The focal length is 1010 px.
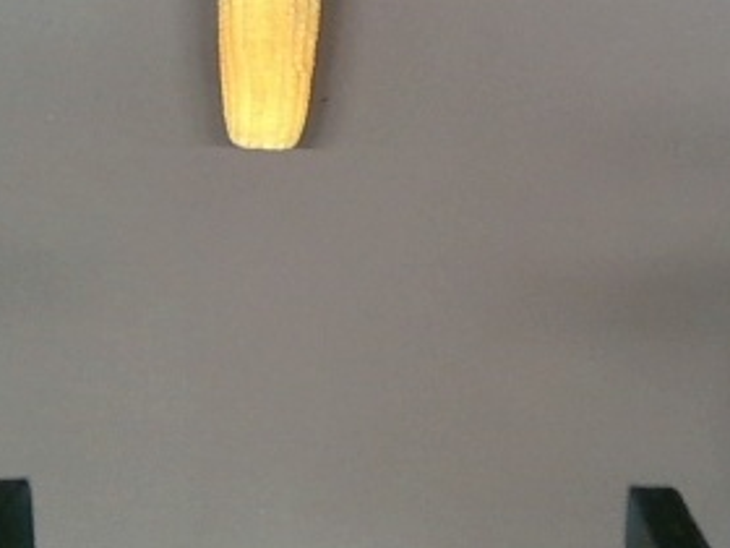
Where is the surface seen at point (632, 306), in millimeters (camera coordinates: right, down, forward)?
(147, 17, 558)

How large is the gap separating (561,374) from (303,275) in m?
0.155

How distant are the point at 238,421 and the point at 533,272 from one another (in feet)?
0.615

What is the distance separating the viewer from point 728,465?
591 mm

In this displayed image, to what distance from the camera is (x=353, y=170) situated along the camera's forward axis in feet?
1.760

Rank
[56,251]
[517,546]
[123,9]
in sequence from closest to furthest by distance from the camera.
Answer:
1. [123,9]
2. [56,251]
3. [517,546]

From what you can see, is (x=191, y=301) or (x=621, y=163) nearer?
(x=621, y=163)

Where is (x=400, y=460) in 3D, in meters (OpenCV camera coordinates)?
(0.021, 0.105, 0.597)

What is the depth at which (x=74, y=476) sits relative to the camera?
609 millimetres

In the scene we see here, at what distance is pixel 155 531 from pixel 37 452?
0.270 feet

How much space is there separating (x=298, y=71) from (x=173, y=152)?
0.093 meters

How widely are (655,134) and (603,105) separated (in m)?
0.032

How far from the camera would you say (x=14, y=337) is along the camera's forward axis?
1.900 ft

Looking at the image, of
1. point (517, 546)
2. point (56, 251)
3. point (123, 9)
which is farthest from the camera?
point (517, 546)

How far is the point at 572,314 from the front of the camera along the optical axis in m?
0.560

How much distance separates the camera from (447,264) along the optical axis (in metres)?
0.553

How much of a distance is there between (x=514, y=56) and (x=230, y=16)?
147mm

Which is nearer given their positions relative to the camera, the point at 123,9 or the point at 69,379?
the point at 123,9

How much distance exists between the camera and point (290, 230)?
0.550 meters

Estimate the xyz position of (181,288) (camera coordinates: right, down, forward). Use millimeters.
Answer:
(-100, 7, 565)

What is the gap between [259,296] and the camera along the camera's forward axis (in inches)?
22.21

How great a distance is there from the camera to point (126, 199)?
21.54 inches

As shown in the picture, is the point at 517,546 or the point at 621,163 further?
the point at 517,546
